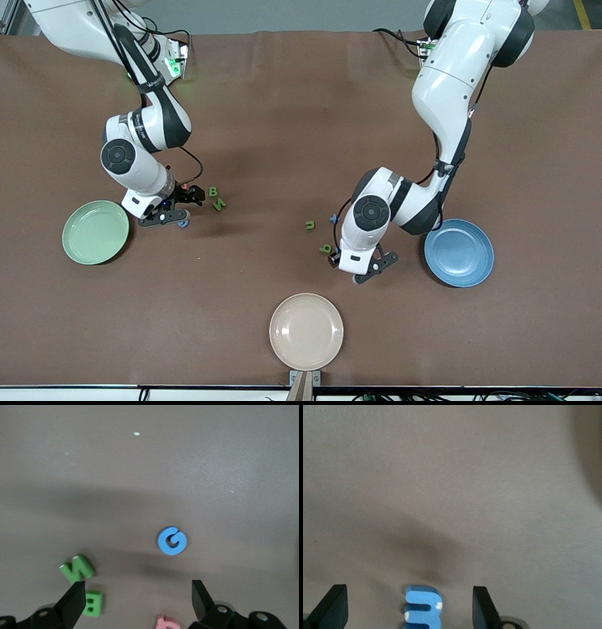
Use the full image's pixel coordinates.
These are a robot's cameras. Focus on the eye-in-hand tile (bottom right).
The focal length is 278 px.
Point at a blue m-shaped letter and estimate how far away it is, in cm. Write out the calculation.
Pixel: (424, 614)
Opposite edges: (404, 614), (440, 616)
Size in the image = √((440 - 404)² + (616 - 614)²) = 36 px
Physical size ≈ 2.3 cm
Depth = focal length × physical size / size in the image = 278 × 2.3 / 36 = 17.8 cm
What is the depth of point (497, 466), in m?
0.170
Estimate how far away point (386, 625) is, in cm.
18.2
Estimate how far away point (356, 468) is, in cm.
16.8
